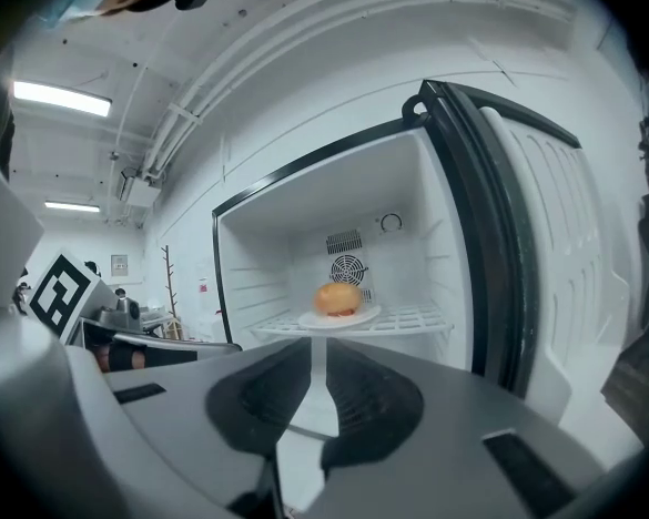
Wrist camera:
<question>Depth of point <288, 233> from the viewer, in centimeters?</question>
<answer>Looks like 46.1 centimeters.</answer>
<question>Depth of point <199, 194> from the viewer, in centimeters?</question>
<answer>Looks like 154.2 centimeters.</answer>
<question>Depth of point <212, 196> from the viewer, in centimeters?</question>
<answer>Looks like 142.2 centimeters.</answer>
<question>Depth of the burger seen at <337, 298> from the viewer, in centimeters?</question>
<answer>Looks like 28.8 centimeters.</answer>
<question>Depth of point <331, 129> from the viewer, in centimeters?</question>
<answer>Looks like 89.5 centimeters.</answer>
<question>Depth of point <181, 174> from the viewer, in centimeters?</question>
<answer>Looks like 184.0 centimeters.</answer>
